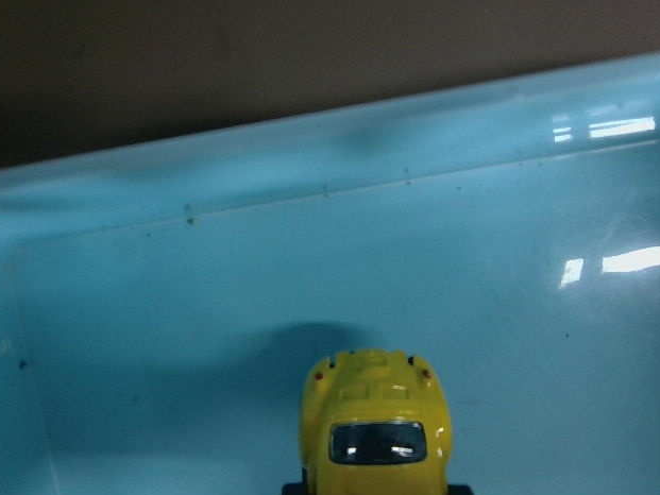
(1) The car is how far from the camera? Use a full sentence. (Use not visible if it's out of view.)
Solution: Looking through the camera, the car is about 0.121 metres away.
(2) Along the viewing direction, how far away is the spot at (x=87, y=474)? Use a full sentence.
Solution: Seen from the camera, the spot at (x=87, y=474) lies at a depth of 0.202 metres.
